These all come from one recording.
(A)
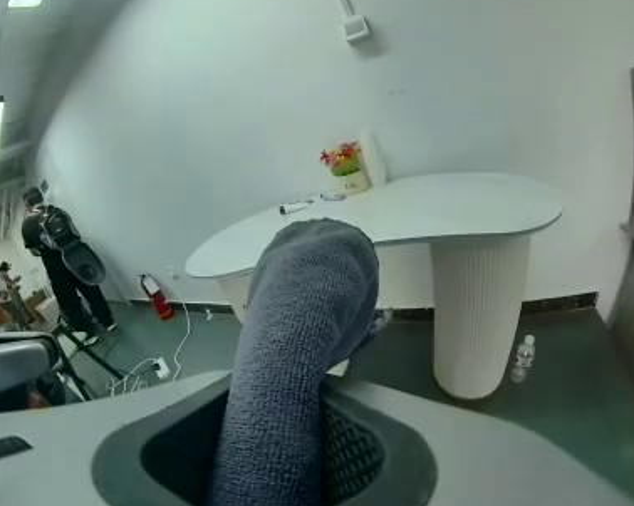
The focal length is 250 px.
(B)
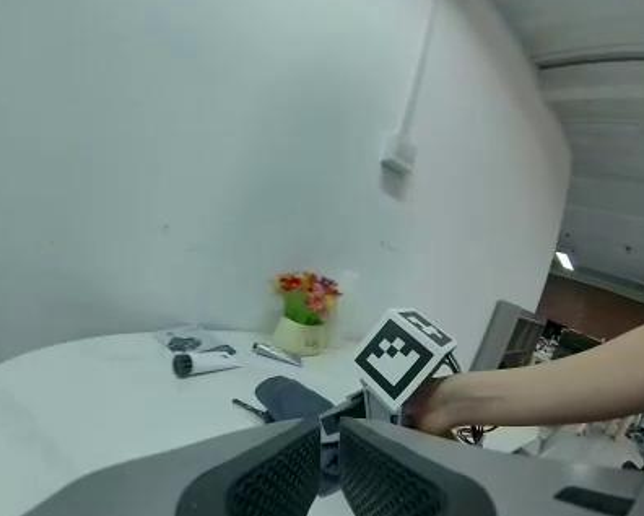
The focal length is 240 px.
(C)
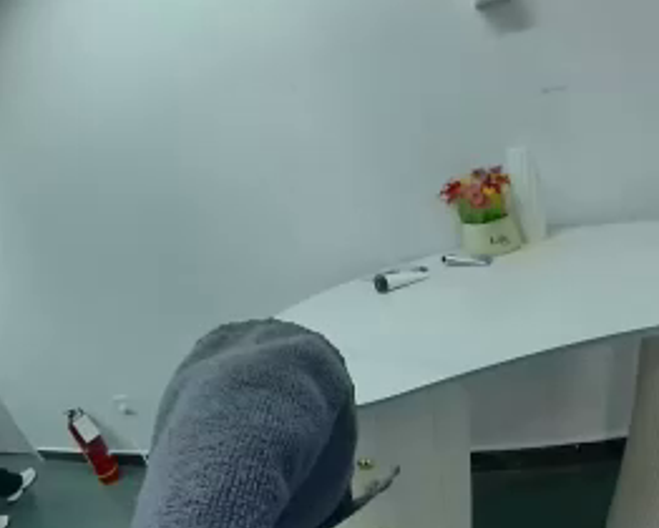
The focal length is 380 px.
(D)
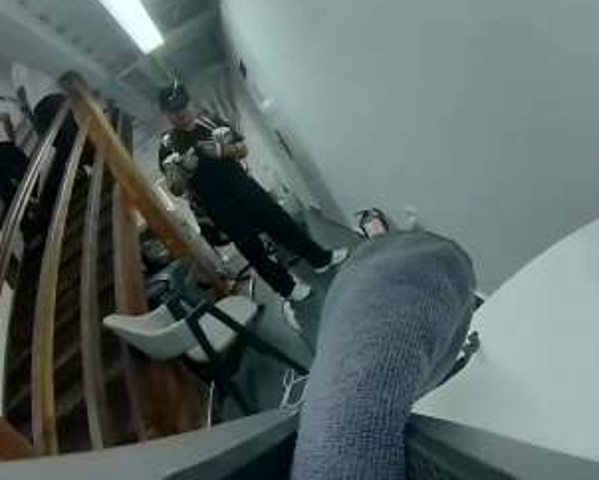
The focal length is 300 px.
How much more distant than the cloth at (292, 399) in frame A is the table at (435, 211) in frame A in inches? The front-to-back separation from the cloth at (292, 399) in frame A back to the table at (435, 211) in frame A is 22.1 inches.
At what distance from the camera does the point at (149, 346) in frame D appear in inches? The picture puts the point at (149, 346) in frame D at a depth of 44.0 inches.
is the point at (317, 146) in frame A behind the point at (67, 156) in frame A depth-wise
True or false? False.
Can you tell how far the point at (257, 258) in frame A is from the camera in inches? From where the picture was taken, the point at (257, 258) in frame A is about 27.9 inches away.
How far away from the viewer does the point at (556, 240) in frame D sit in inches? The picture puts the point at (556, 240) in frame D at a depth of 20.9 inches.
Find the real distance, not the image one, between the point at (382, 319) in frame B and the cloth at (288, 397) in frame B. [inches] The Euclidean distance from the point at (382, 319) in frame B to the cloth at (288, 397) in frame B measures 6.5 inches.
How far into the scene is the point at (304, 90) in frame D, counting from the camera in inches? The point at (304, 90) in frame D appears at a camera distance of 60.3 inches.
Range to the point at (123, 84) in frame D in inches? The picture puts the point at (123, 84) in frame D at a depth of 112.8 inches.
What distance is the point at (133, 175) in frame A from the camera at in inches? The point at (133, 175) in frame A sits 56.9 inches from the camera.
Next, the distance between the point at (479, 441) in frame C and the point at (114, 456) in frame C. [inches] The distance from the point at (479, 441) in frame C to the point at (114, 456) in frame C is 71.3 inches.
